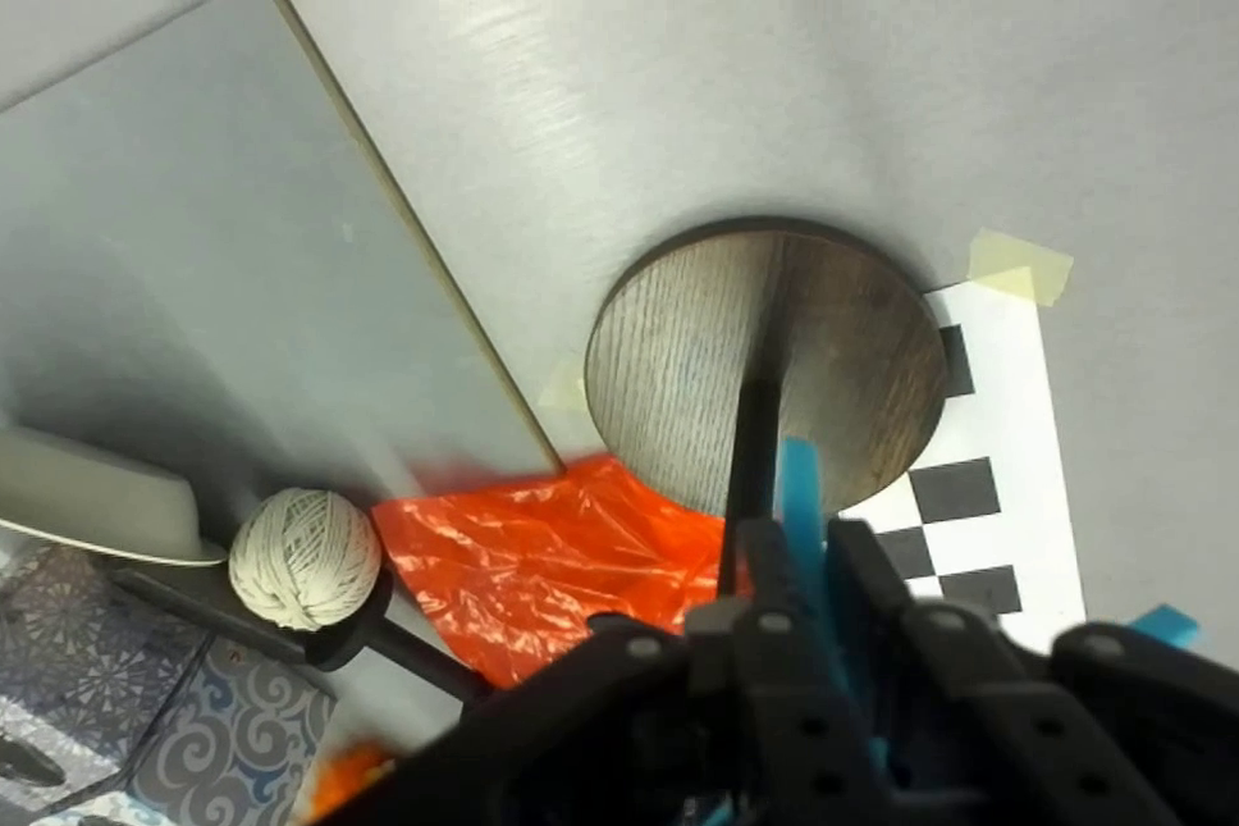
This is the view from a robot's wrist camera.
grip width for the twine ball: 7.6 centimetres
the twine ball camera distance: 50.3 centimetres
